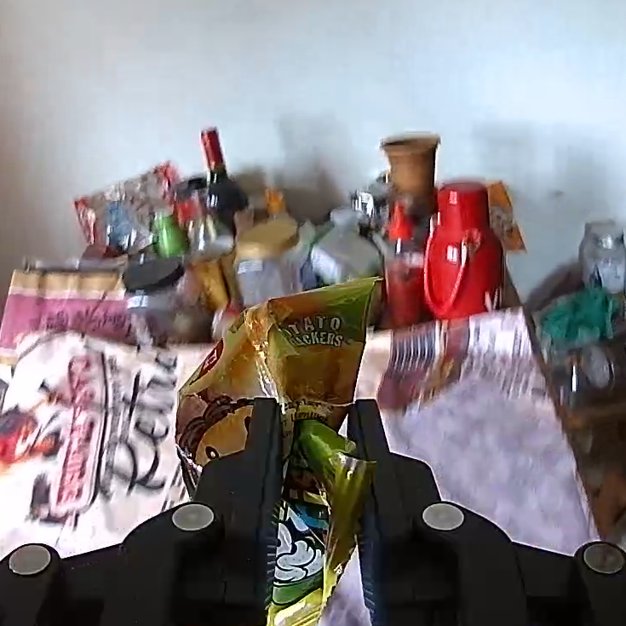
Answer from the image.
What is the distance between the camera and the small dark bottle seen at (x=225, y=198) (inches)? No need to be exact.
31in.
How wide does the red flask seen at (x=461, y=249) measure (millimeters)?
96mm.
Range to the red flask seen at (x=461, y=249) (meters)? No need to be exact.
0.60m.
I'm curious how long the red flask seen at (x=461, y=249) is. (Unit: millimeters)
166mm.
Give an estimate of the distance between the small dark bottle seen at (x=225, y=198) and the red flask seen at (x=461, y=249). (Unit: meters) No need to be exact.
0.37m.
